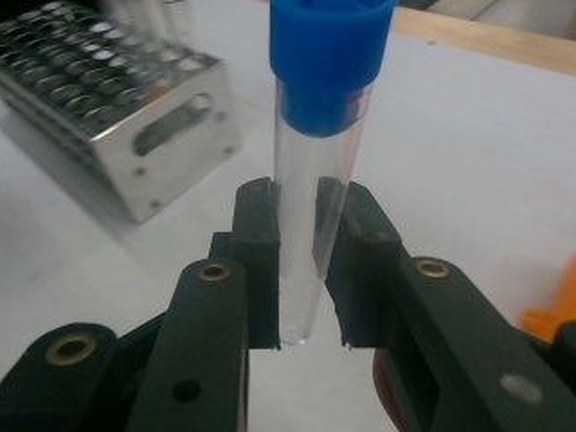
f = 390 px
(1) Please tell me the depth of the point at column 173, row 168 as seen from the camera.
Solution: Roughly 265 millimeters from the viewpoint.
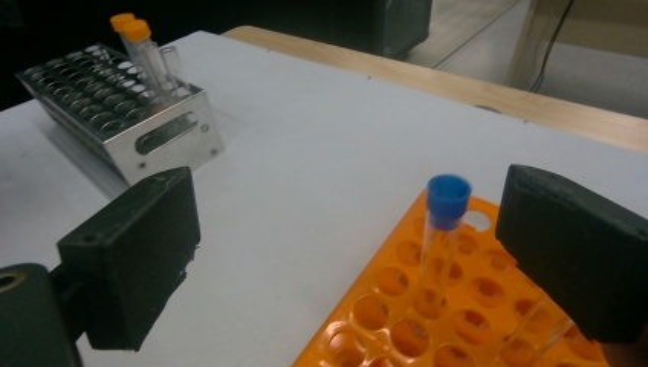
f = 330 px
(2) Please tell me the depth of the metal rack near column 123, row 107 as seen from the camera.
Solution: Roughly 309 millimeters from the viewpoint.
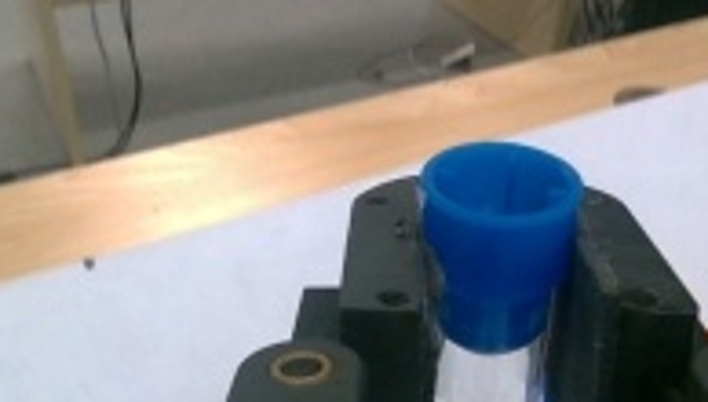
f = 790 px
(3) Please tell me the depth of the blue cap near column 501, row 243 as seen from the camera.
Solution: Roughly 89 millimeters from the viewpoint.
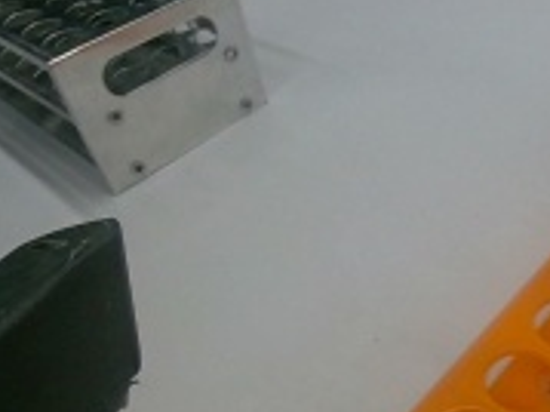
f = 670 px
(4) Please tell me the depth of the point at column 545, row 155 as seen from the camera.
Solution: Roughly 296 millimeters from the viewpoint.
